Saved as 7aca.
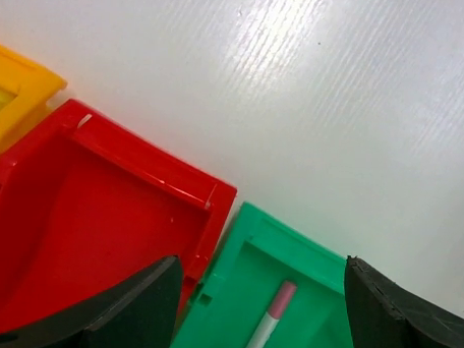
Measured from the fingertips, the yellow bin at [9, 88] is 192 millimeters away.
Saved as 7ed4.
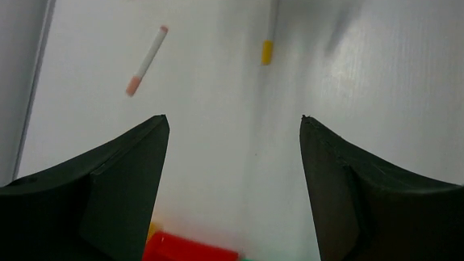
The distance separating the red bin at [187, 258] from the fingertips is 302 millimeters.
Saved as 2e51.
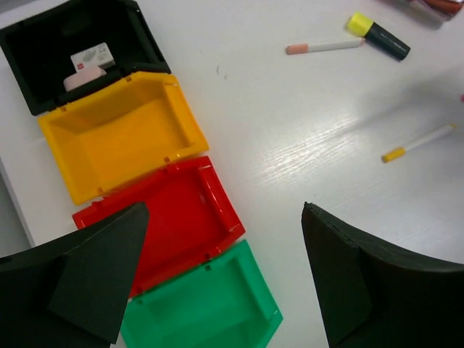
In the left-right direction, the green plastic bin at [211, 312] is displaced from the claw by 26 millimeters to the left.
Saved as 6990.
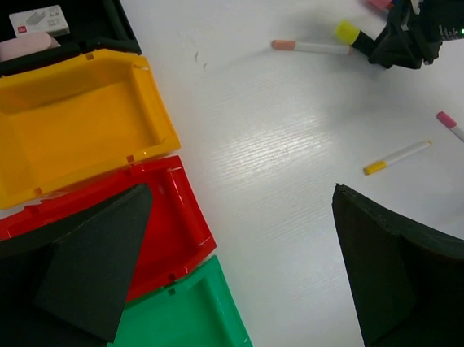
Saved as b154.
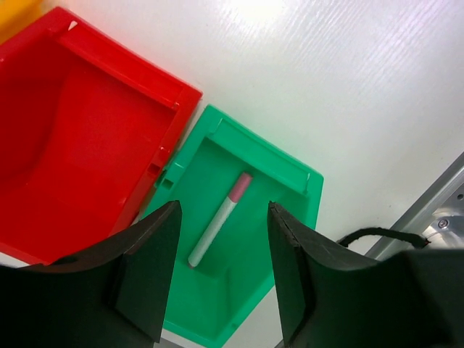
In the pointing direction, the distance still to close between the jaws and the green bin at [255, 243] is 47 millimeters.
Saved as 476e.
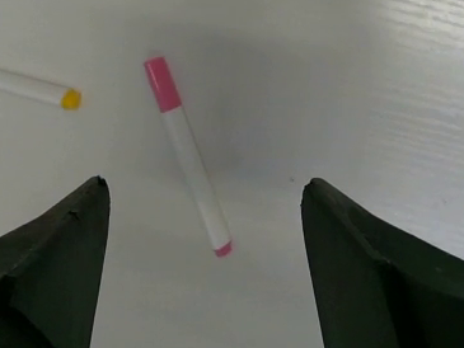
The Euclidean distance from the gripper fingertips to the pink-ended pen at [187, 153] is 140 millimeters.
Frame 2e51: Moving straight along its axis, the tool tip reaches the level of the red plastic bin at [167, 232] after 120 millimeters.
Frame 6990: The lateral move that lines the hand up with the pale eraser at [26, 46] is 238 millimeters to the left.
